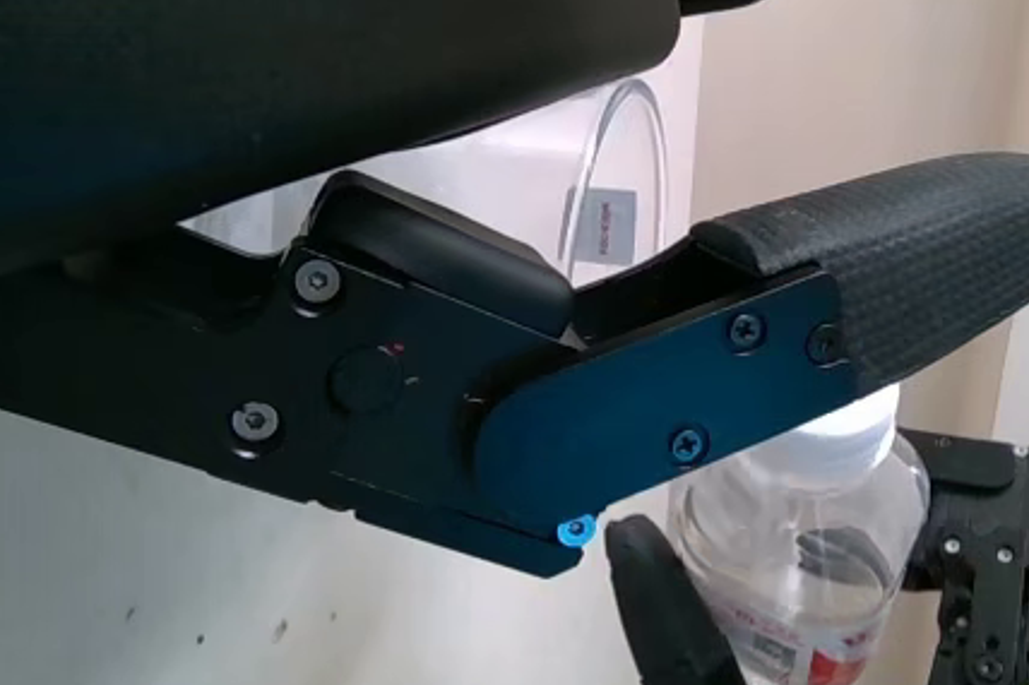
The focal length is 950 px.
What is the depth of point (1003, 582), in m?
0.215
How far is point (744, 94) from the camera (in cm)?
77.0
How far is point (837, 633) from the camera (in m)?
0.220
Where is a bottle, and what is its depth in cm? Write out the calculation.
Position in the image: (796, 529)
Opposite edges: (716, 621), (919, 532)
Span in pixels = sqrt((919 - 716)**2 + (621 - 532)**2) = 222 px
Physical span ~ 5.2 cm
Distance from the camera = focal length * physical span / span in pixels = 950 * 5.2 / 222 = 22.3 cm
